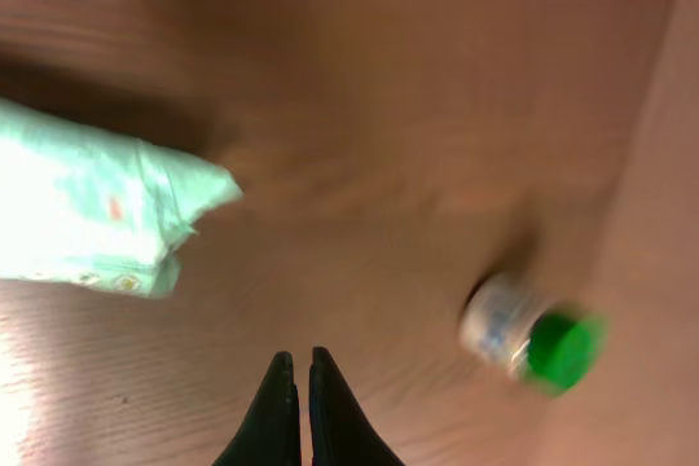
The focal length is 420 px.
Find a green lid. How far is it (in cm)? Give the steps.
Pixel: (566, 337)
Endpoints: (545, 382), (576, 318)
Span in the image = √((576 - 545)² + (382 - 318)²) = 71 px
True span ≈ 5.4 cm
Distance = focal length × true span / span in the image = 420 × 5.4 / 71 = 31.9 cm
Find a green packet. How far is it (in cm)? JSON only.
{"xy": [31, 196], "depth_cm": 16.7}
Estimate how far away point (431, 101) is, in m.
0.297
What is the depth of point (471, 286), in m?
0.377
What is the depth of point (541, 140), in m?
0.368
